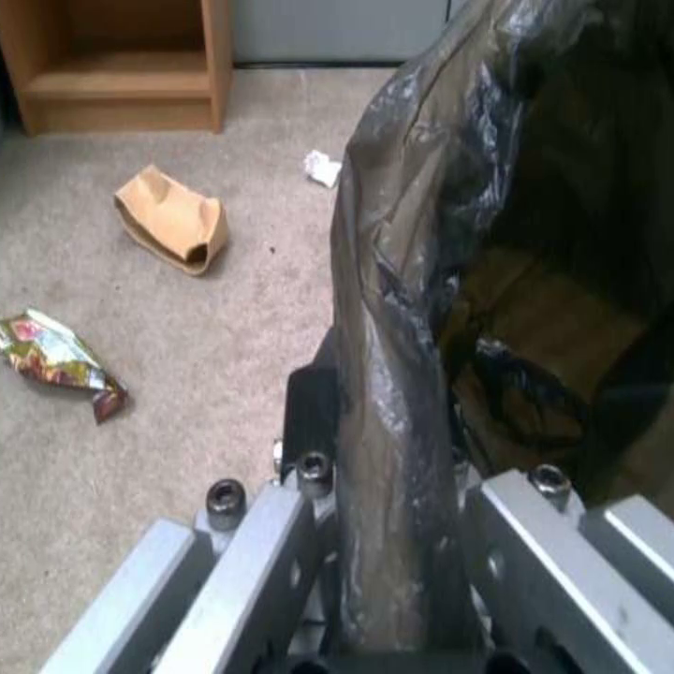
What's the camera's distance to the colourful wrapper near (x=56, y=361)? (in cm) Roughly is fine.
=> Depth: 54 cm.
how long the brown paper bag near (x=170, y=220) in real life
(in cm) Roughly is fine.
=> I'd guess 18 cm.
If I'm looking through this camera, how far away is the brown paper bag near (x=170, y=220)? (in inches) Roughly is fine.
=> Looks like 27 in.
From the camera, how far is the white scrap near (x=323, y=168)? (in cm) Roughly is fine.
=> Depth: 83 cm.
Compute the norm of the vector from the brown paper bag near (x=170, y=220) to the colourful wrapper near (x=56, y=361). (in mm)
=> Somewhere around 234 mm.
